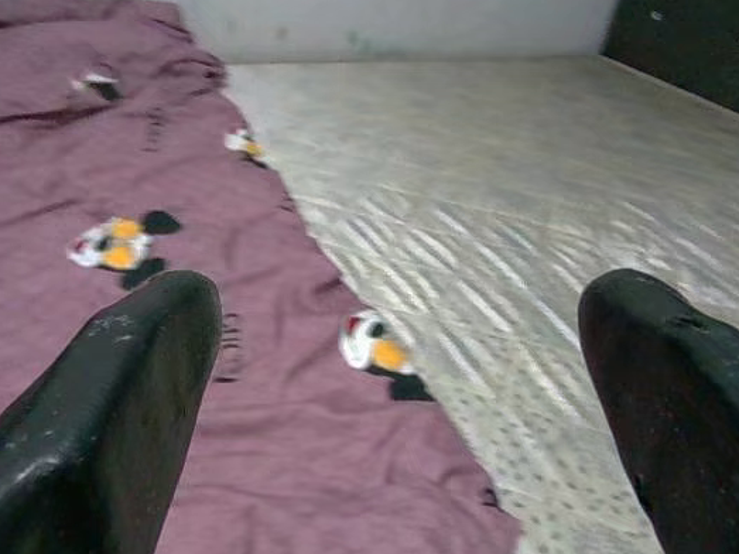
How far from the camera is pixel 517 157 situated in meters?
1.069

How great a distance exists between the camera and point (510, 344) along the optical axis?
2.131ft

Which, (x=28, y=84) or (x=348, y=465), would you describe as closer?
(x=348, y=465)

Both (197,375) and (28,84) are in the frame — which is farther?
(28,84)

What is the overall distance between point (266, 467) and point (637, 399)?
1.387ft

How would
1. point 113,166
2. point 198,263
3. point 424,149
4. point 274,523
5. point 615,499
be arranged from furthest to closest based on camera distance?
point 424,149 → point 113,166 → point 198,263 → point 615,499 → point 274,523

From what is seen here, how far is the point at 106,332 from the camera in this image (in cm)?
7.3

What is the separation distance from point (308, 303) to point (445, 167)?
0.472 meters

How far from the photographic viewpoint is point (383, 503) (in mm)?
433

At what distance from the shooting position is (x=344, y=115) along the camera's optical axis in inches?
44.62

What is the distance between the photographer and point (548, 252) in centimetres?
81.5

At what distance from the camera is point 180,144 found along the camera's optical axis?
2.888 ft

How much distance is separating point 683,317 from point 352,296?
0.589 metres

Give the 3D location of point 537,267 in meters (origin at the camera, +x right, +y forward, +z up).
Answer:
(0.227, 0.778, 0.012)

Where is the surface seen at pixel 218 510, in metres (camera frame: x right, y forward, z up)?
(-0.113, 0.429, -0.175)

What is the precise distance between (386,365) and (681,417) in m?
0.505

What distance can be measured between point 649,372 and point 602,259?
2.613 ft

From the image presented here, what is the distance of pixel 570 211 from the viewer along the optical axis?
3.022 ft

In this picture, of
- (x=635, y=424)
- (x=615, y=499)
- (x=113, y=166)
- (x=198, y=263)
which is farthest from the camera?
(x=113, y=166)

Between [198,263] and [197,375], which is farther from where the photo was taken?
[198,263]

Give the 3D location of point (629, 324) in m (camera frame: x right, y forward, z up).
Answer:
(0.038, 0.084, -0.007)

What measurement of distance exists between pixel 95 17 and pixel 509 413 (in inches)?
40.75

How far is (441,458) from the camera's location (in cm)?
48.4
